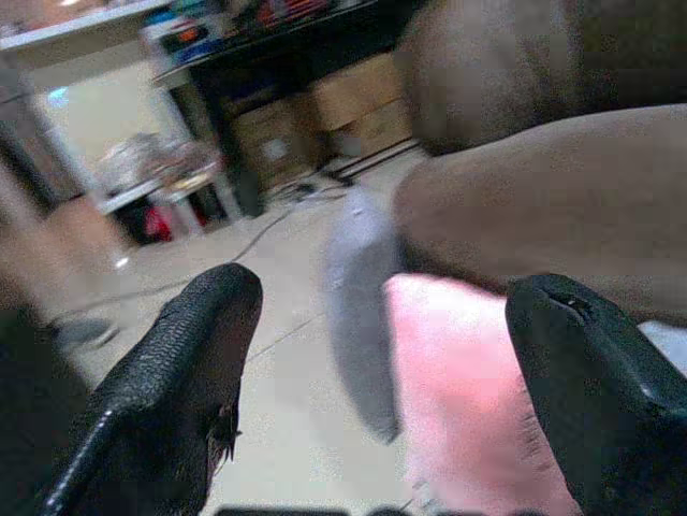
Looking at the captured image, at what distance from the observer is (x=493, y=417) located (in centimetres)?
47.0

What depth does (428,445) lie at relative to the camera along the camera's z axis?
1.876 ft

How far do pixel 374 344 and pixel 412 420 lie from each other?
154 millimetres

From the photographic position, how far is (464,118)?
33.52 inches

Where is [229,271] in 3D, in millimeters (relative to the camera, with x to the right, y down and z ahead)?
(-25, 3, 94)

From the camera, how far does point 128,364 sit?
0.210 feet

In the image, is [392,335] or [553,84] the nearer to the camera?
[392,335]

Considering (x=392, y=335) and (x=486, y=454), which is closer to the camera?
(x=486, y=454)

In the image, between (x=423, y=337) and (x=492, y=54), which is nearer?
(x=423, y=337)

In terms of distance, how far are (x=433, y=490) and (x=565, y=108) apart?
0.739 metres

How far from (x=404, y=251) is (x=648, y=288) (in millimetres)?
359

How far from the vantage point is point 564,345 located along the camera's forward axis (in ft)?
0.254

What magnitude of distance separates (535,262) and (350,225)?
0.298 meters

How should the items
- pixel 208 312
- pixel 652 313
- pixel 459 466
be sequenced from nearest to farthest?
pixel 208 312
pixel 652 313
pixel 459 466

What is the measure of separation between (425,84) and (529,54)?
0.210 metres

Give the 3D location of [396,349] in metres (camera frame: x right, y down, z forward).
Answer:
(0.068, 0.129, 0.605)

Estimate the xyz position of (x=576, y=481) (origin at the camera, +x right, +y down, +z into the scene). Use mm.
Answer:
(40, 39, 75)

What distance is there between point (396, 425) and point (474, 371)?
39.2 cm

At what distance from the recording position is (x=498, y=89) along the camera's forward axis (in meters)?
0.851

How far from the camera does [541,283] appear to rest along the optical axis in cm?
9.0

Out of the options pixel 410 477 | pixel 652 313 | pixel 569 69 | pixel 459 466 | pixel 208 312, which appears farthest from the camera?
pixel 569 69

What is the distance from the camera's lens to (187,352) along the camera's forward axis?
6.6 cm

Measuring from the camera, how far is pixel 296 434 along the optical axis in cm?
88.4
